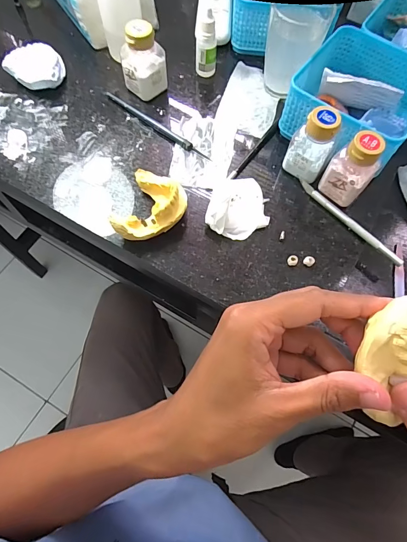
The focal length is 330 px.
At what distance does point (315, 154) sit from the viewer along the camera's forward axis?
1.161ft

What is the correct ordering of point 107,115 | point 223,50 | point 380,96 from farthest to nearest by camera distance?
point 223,50 > point 107,115 > point 380,96

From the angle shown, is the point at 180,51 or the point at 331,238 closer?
the point at 331,238

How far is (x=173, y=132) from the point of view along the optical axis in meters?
0.39

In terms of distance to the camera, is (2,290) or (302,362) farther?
(2,290)

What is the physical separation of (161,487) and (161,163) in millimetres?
354

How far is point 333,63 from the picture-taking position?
0.41 m

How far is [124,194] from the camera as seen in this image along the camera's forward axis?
14.19 inches

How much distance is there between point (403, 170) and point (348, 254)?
0.495ft

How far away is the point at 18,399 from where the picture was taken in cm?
146.6

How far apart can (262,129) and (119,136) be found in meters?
0.17

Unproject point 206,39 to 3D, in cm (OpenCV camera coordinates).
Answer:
(0.3, -26.9, 39.1)

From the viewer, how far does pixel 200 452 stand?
178 millimetres

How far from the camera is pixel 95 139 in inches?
15.23

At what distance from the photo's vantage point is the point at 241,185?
0.36 meters

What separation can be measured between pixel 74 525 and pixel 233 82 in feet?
1.63

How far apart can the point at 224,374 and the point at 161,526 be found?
0.24 m

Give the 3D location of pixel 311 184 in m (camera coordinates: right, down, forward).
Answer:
(0.119, -0.095, 0.367)

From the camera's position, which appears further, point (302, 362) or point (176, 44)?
point (176, 44)

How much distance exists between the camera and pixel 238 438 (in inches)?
6.90

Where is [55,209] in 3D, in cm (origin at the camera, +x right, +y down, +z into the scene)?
(-15.4, -6.4, 35.1)

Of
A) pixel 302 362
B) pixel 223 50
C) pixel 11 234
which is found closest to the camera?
pixel 302 362

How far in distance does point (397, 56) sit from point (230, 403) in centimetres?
42.6
